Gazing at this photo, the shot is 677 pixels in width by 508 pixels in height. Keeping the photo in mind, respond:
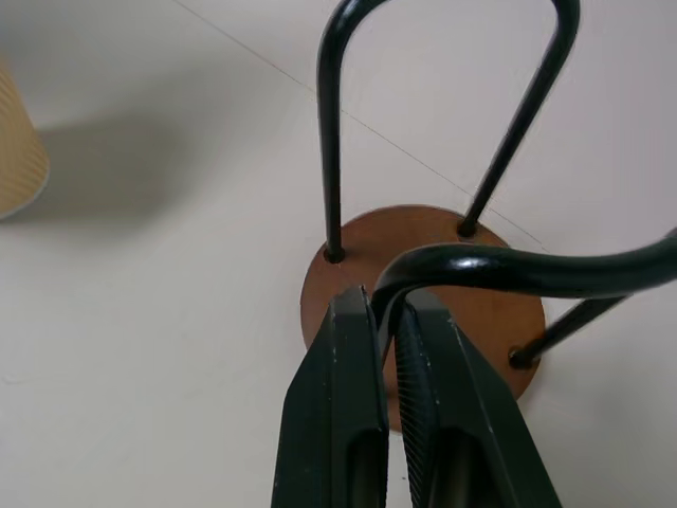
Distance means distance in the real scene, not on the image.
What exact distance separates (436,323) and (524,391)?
101mm

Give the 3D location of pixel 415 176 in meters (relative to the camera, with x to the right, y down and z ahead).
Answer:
(0.046, -0.044, 0.235)

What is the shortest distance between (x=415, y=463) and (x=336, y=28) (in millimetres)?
88

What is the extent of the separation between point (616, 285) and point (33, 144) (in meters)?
0.224

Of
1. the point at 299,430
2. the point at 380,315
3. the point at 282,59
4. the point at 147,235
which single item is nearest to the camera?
the point at 299,430

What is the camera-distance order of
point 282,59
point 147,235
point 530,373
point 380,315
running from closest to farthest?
1. point 380,315
2. point 530,373
3. point 147,235
4. point 282,59

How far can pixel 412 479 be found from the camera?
0.075 metres

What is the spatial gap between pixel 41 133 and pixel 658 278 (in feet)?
0.859

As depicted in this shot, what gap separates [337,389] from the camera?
0.062 m

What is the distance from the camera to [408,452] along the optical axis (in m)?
0.076

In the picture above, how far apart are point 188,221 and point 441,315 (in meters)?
0.158

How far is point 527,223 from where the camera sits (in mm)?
226

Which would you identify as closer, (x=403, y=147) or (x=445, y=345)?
(x=445, y=345)

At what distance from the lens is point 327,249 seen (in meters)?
0.170

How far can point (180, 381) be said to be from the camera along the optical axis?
0.167 m

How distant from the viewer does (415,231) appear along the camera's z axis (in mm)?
181

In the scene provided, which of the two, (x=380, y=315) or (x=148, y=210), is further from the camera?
(x=148, y=210)

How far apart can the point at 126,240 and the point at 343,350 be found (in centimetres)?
16.3

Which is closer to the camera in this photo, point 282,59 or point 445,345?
point 445,345

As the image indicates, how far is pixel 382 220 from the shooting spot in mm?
189

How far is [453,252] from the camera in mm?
68

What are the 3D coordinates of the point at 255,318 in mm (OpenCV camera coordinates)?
(-34, 28, 183)

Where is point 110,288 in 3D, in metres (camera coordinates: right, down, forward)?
(-0.099, 0.015, 0.183)
